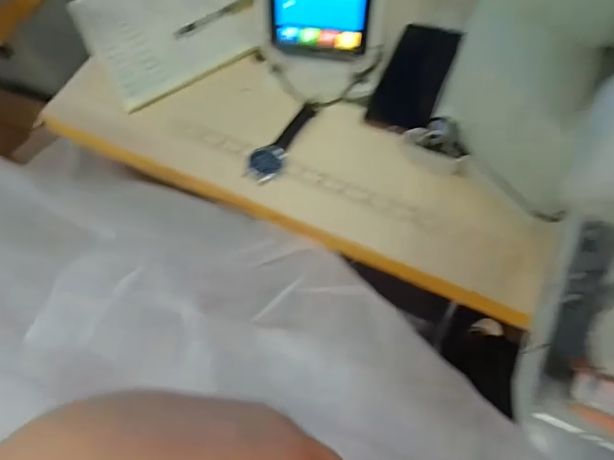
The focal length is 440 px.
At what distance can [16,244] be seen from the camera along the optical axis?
25.25 inches

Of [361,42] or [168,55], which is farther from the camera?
[168,55]

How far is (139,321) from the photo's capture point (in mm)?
440

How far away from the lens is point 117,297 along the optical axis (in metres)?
0.443

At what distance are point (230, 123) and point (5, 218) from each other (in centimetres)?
38.7

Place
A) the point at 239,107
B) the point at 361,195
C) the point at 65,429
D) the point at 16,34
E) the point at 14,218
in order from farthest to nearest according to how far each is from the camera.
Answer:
the point at 16,34 → the point at 14,218 → the point at 239,107 → the point at 361,195 → the point at 65,429

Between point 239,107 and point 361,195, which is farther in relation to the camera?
point 239,107

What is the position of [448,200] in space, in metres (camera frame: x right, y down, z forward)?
(0.142, -0.030, 0.442)

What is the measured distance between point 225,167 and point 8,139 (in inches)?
24.64

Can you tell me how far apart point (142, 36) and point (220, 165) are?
0.226 m

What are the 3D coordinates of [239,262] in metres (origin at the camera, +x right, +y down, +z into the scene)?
(-0.073, 0.035, 0.478)

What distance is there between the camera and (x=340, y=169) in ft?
1.557

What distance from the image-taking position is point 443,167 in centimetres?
44.6

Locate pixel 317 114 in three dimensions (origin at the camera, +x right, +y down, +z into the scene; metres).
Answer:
(0.013, -0.133, 0.508)

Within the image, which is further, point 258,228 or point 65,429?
point 258,228

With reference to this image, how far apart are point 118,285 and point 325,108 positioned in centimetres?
29.6

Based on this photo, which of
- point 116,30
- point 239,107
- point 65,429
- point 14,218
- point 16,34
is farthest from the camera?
point 16,34

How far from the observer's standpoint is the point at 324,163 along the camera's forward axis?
479 mm

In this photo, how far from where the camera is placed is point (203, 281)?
1.533 feet

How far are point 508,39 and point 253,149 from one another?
0.271 m

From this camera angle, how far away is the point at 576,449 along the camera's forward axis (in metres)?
0.242

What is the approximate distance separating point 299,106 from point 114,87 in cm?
22.7

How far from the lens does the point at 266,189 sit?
0.475m
